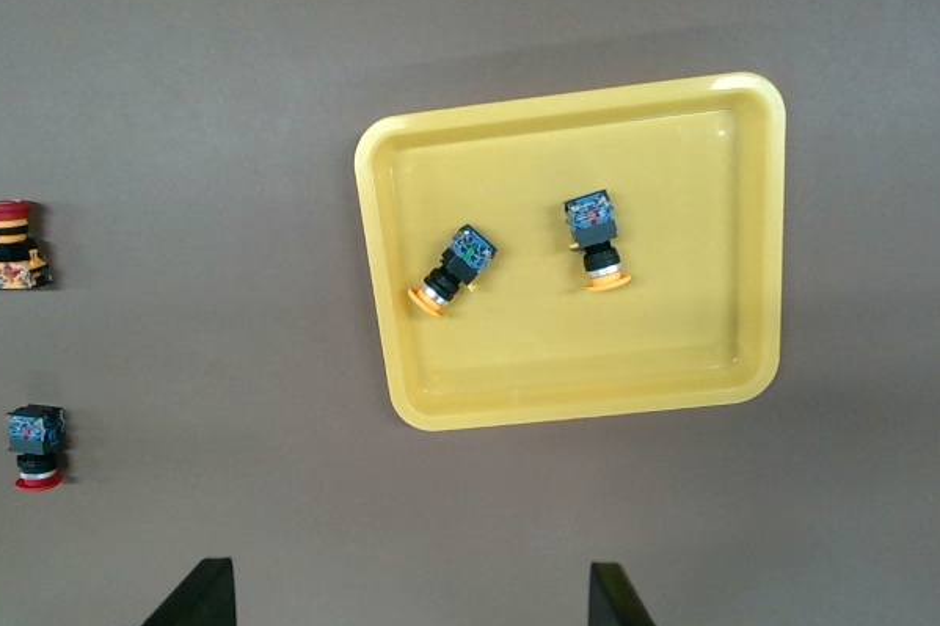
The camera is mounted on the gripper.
What is the two-direction offset between the gripper axis and the yellow tray near column 565, row 99? (in meters) Answer: right: 0.094 m / up: 0.219 m
What is the depth value of the yellow tray near column 565, row 99? (in meters) Answer: roughly 0.457 m
